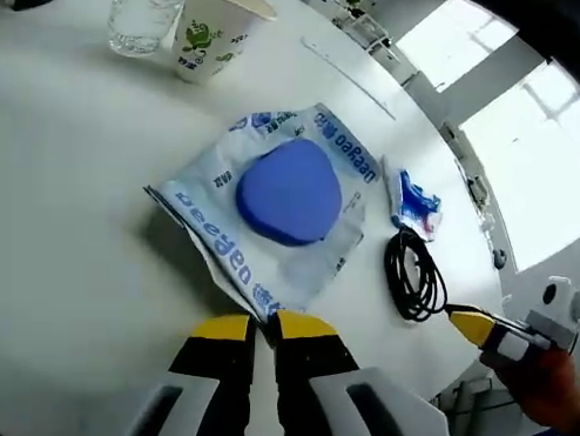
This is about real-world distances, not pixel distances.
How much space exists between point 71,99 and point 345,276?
0.785ft

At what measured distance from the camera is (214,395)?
0.174 feet

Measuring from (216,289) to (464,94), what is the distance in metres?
3.475

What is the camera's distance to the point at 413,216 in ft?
1.066

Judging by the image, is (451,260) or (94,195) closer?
(94,195)

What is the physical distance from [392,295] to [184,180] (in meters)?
0.214

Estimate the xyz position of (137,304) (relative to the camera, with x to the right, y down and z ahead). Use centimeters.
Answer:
(-6.9, 4.2, 9.5)

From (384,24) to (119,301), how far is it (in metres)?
5.571

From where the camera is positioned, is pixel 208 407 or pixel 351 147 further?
pixel 351 147

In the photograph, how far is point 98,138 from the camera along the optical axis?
107 millimetres

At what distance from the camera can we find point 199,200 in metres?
0.124

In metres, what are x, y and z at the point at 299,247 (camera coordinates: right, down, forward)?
(0.007, 0.020, 0.170)

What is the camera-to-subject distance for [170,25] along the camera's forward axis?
138mm

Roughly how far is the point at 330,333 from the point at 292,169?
0.422 feet

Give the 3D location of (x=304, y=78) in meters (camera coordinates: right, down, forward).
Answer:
(0.024, -0.192, 0.305)

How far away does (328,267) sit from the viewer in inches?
6.69

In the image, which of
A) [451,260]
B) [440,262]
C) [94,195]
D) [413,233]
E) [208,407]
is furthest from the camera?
[451,260]

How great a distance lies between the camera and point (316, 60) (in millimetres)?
375

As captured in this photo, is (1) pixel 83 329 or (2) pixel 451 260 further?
(2) pixel 451 260

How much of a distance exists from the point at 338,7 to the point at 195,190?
11.398ft

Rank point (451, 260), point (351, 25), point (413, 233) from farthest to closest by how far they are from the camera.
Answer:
1. point (351, 25)
2. point (451, 260)
3. point (413, 233)

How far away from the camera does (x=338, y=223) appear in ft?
0.664

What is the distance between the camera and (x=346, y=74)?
17.61 inches
